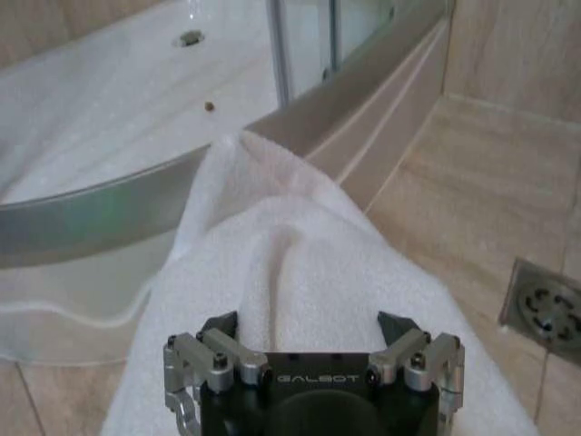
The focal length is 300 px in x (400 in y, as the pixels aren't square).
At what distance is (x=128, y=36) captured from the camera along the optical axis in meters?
0.837

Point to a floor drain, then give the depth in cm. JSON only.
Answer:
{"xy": [548, 303], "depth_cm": 39.9}

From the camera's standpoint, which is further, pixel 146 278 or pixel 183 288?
pixel 146 278

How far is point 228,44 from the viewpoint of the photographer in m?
0.737

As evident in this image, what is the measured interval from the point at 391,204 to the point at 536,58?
0.360 meters

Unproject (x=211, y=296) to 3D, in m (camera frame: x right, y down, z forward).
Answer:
(-0.067, 0.045, 0.240)

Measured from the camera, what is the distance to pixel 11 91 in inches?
28.08

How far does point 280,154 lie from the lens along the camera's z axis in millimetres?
334

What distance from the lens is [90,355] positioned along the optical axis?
39.5cm

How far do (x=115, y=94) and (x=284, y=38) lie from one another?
0.505 metres

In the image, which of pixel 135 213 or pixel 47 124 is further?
pixel 47 124

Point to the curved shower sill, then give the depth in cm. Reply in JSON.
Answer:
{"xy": [300, 109], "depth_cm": 37.2}

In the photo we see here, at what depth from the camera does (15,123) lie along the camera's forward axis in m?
0.649

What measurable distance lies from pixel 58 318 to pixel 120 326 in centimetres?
7.2

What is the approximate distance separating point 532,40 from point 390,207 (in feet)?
1.203

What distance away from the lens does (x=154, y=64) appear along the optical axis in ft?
2.394

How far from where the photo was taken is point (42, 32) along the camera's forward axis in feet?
2.551

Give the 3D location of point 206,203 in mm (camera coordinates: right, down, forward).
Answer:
(-91, -16, 304)

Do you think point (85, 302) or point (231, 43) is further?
point (231, 43)
